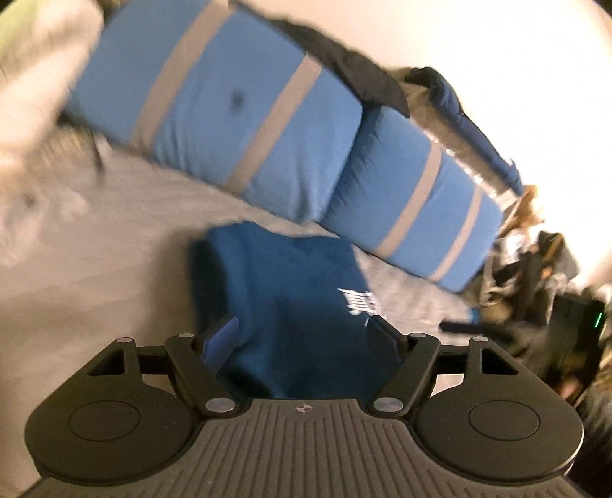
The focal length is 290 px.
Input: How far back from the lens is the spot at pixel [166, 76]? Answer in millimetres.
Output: 357 millimetres
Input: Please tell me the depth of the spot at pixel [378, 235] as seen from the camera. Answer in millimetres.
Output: 662 millimetres
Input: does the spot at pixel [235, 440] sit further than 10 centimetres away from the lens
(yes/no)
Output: no
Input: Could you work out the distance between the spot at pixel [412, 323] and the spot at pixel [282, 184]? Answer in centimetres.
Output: 39.8 centimetres
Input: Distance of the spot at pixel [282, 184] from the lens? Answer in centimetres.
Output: 53.7 centimetres
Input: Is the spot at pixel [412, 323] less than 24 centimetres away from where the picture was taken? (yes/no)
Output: no
